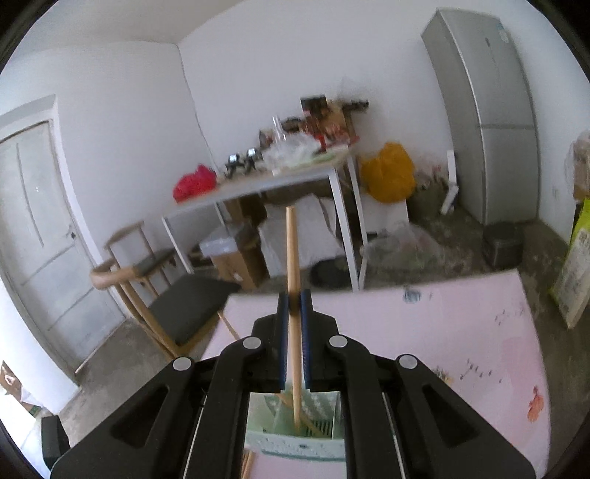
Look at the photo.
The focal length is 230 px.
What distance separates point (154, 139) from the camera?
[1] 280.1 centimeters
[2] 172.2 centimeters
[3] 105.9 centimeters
2
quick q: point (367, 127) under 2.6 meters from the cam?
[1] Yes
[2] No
1
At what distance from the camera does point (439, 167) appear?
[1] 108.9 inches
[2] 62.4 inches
2
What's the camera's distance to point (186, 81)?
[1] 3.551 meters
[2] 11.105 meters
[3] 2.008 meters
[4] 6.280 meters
3
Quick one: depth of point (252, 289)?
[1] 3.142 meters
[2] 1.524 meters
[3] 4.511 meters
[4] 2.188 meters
2
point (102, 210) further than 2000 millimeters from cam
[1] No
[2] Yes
1
